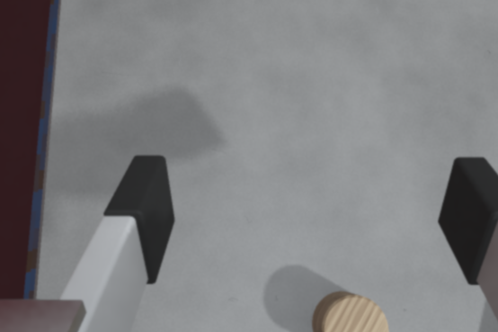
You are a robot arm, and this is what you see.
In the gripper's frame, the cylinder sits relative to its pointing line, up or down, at 75 mm down.
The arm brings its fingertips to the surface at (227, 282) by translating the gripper 31 mm to the left, 75 mm down and 32 mm forward.
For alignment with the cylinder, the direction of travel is right.
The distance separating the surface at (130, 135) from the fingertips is 114 mm.
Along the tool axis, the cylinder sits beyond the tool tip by 7 mm.
